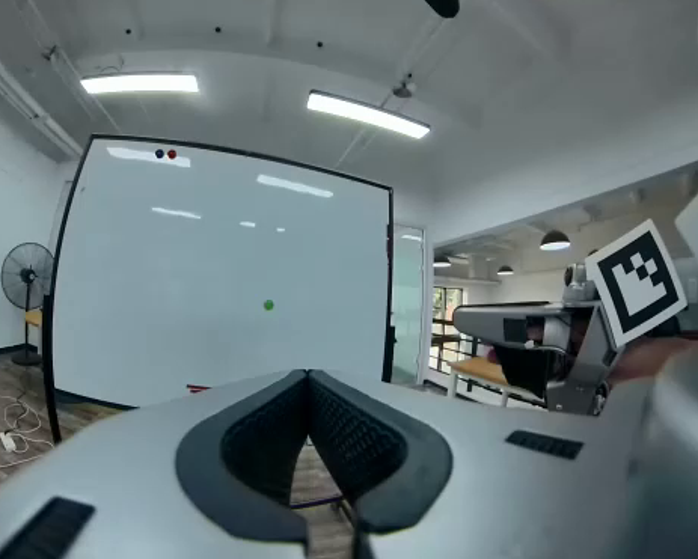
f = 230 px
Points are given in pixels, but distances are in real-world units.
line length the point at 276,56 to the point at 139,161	2.05 m
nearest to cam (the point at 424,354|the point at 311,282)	the point at 311,282
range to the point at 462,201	2.89 m
